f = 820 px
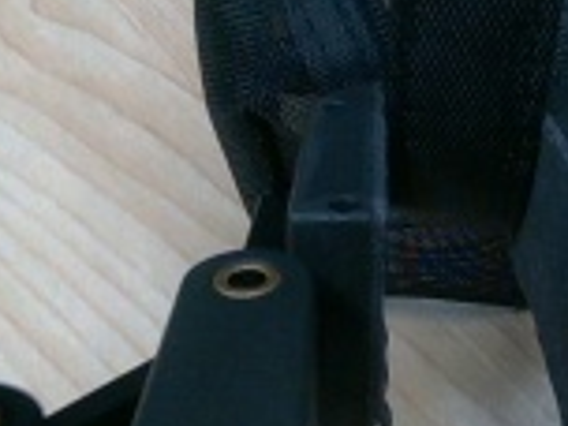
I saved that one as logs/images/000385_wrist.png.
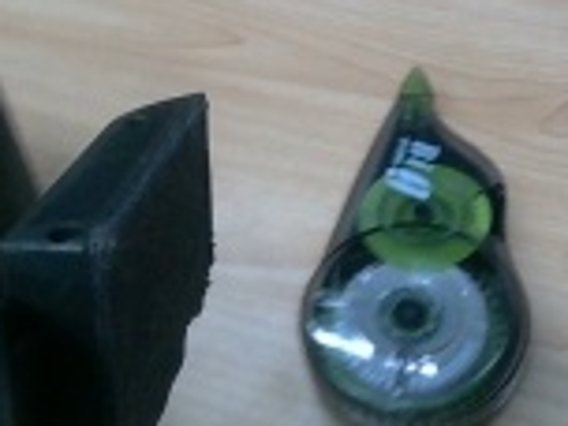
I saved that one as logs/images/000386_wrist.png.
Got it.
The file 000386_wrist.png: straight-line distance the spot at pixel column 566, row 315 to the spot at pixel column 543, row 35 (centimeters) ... 9.7
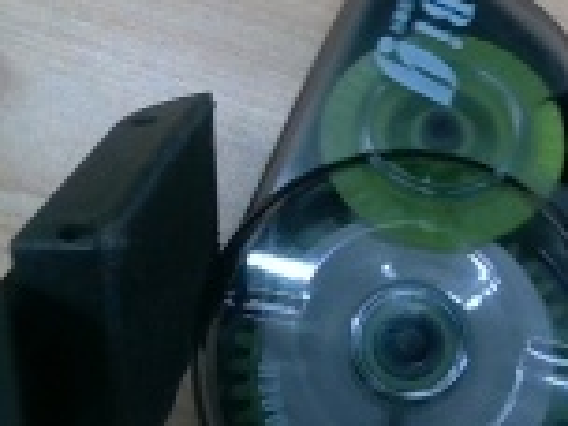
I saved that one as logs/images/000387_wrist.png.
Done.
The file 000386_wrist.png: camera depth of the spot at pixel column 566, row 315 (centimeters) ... 18.3
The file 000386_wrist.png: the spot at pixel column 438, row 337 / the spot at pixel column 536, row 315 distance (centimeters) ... 2.9
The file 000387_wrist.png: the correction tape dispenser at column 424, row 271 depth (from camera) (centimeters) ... 9.3
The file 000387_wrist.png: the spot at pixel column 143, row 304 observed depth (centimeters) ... 7.4
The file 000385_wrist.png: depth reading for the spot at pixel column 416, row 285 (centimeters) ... 14.1
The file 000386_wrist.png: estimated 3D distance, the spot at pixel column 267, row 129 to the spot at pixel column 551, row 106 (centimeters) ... 8.1
